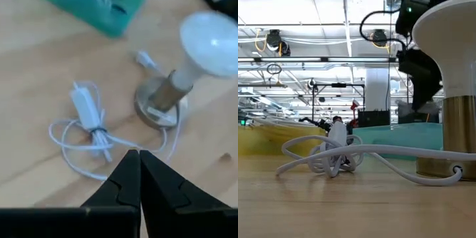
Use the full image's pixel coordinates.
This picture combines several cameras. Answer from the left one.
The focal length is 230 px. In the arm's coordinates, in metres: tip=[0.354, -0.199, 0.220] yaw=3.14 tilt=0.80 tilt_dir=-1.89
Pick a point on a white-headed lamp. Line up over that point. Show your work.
White-headed lamp: pixel (210, 44)
Going straight down, the gripper lands at: (73, 195)
Error right in the picture: about 0.124 m
Error up in the picture: about 0.154 m
Picture right, in the arm's axes = (cos(yaw), sin(yaw)) = (cos(3.14), sin(3.14)) = (-1.000, 0.002)
Picture up, in the arm's axes = (-sin(yaw), cos(yaw)) = (-0.002, -1.000)
Move = error right * picture right + error up * picture up = 0.124 * (-1.000, 0.002) + 0.154 * (-0.002, -1.000) = (-0.124, -0.154) m
Goal = tip + move = (0.354, -0.199) + (-0.124, -0.154) = (0.230, -0.353) m
Length of the move = sqrt((-0.124)^2 + (-0.154)^2) = 0.198 m
Lined up before moving (within 0.02 m)? 0.198 >= 0.02, so no
